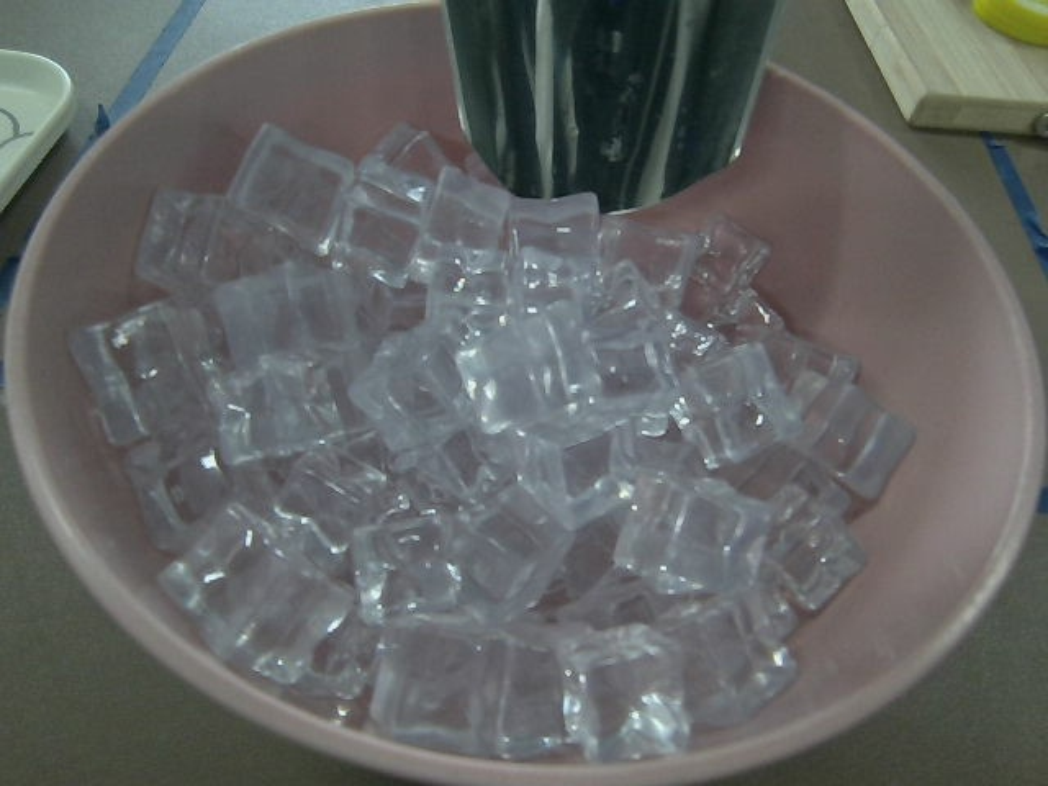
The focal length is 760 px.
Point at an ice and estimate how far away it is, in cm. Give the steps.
Position in the image: (289, 180)
Edge pixels: (240, 163), (338, 209)
Size in the image = √((338 - 240)² + (209 - 163)²) = 108 px
Physical size ≈ 2.6 cm
Distance = focal length × physical size / size in the image = 760 × 2.6 / 108 = 18.3 cm
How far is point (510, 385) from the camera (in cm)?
17.7
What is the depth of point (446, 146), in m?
0.229
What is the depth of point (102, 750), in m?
0.181
